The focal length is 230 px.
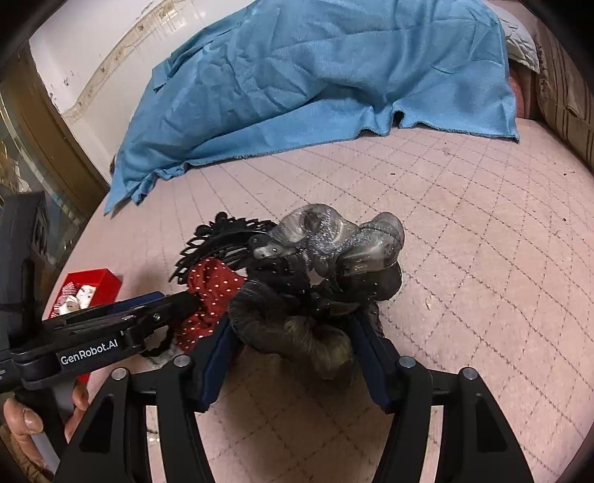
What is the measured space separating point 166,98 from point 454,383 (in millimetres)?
689

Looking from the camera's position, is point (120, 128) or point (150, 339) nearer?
point (150, 339)

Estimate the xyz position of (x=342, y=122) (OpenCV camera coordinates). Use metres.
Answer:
(0.079, -0.211, 0.310)

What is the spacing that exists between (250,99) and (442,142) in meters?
0.31

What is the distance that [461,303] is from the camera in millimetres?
119

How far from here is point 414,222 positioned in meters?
0.17

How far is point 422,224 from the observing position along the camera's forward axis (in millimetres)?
166

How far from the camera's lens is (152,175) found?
452 millimetres

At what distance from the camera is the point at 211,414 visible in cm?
12.7

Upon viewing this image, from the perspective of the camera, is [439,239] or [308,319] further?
[439,239]

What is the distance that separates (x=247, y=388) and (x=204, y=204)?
0.25 m

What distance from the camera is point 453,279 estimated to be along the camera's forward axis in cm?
13.1

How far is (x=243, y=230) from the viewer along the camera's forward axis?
0.581 feet

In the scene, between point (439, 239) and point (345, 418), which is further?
point (439, 239)

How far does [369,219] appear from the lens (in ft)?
0.62

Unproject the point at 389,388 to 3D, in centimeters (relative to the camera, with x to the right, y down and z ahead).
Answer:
(3.4, 4.6, 6.4)

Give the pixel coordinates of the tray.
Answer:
(100, 277)

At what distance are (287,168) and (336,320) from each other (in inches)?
9.00

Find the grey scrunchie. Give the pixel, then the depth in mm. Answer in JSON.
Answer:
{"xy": [327, 268], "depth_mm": 114}
